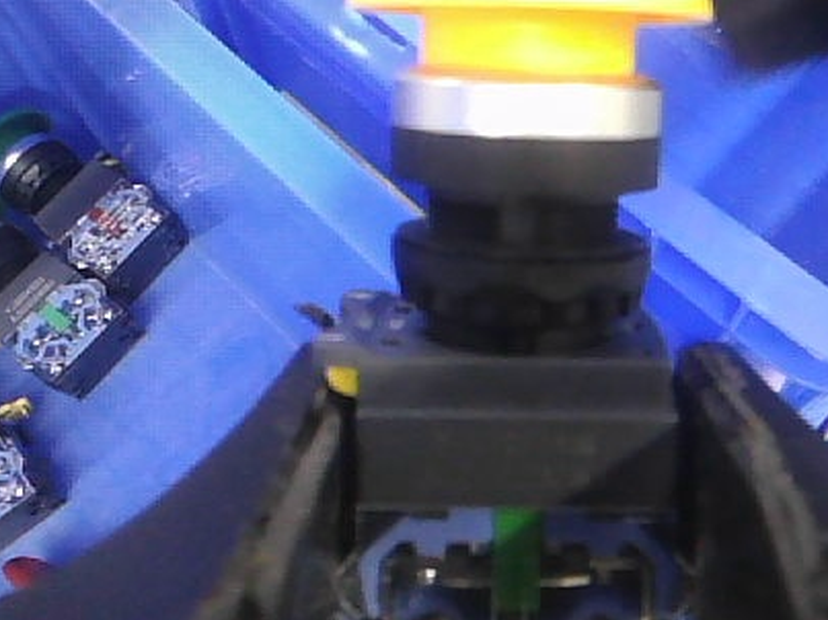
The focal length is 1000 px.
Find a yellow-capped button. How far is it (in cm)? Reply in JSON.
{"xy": [510, 13], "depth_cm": 9.7}
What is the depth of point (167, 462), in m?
0.357
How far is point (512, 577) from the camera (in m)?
0.102
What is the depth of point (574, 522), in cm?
10.3
